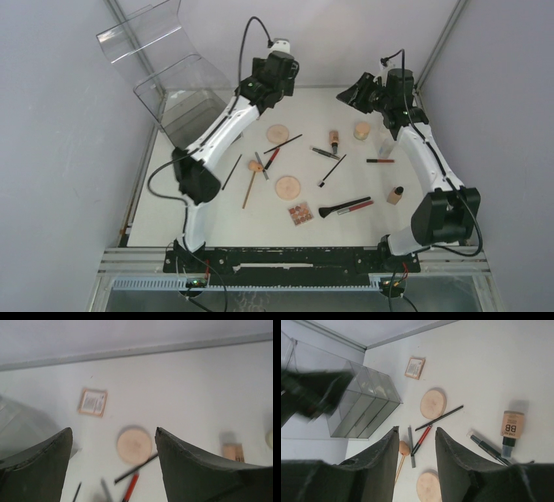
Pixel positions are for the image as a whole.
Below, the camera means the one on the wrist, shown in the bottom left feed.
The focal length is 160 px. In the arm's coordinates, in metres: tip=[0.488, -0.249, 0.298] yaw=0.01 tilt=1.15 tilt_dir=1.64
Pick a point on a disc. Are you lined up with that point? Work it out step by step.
Disc: pixel (135, 445)
Where the gripper would land if lowered straight down: (128, 447)
Gap right in the picture ≈ 0.017 m
Gap up in the picture ≈ 0.004 m
Picture right, in the arm's axes = (cos(yaw), sin(yaw)) = (cos(0.01), sin(0.01)) = (1.000, 0.010)
Picture up, in the arm's axes = (-sin(yaw), cos(yaw)) = (-0.010, 1.000)
Move = gap right × picture right + gap up × picture up = 0.017 × (1.000, 0.010) + 0.004 × (-0.010, 1.000) = (0.017, 0.004) m
Goal = tip + move = (0.488, -0.249) + (0.017, 0.004) = (0.505, -0.245) m
Distance to move = √(0.017² + 0.004²) = 0.017 m
Lined up (within 0.02 m)? 0.017 < 0.02, so yes
